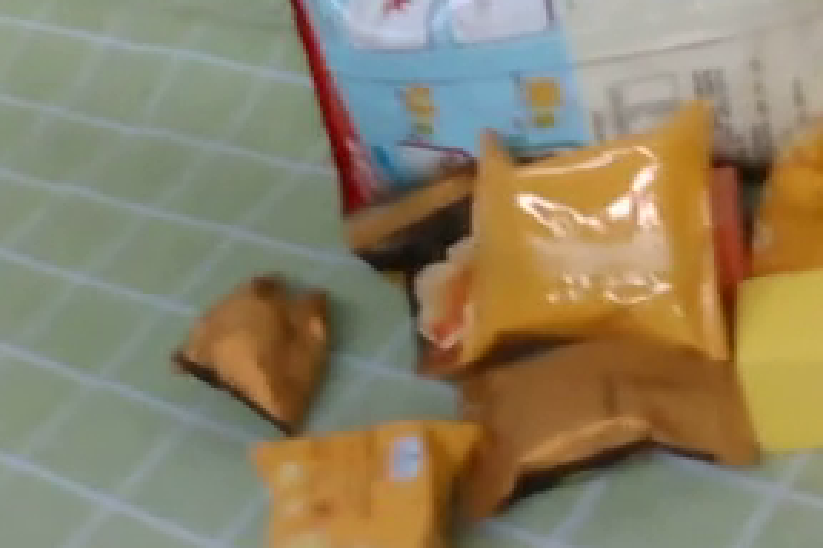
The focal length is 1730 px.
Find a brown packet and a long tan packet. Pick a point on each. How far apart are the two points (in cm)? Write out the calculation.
Brown packet: at (252, 343), depth ≈ 52.4 cm
Long tan packet: at (564, 409), depth ≈ 47.7 cm
Difference in the image plane ≈ 9.1 cm
Depth difference = 52.4 - 47.7 = 4.7 cm
Straight-line distance = sqrt(difference in the image plane^2 + depth difference^2) = sqrt(9.1^2 + 4.7^2) = 10.2 cm
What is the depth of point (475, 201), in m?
0.502
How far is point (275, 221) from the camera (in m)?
0.601
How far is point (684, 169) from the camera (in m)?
0.457
